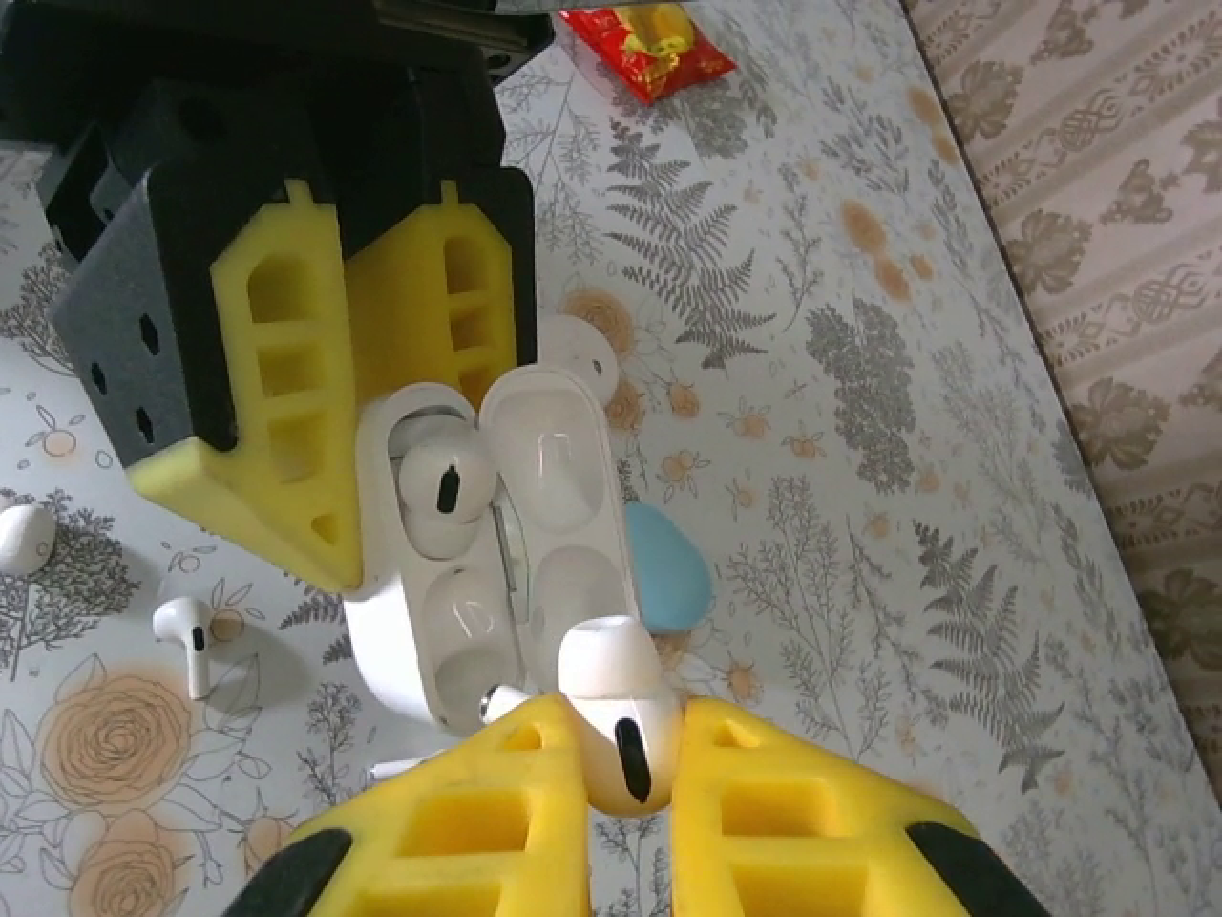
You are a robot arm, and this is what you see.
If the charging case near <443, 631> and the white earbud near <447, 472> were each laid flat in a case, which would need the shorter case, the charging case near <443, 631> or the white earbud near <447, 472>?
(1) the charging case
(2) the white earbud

2

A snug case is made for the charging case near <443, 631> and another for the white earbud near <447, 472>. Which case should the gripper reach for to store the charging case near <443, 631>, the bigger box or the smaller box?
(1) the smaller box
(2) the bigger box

2

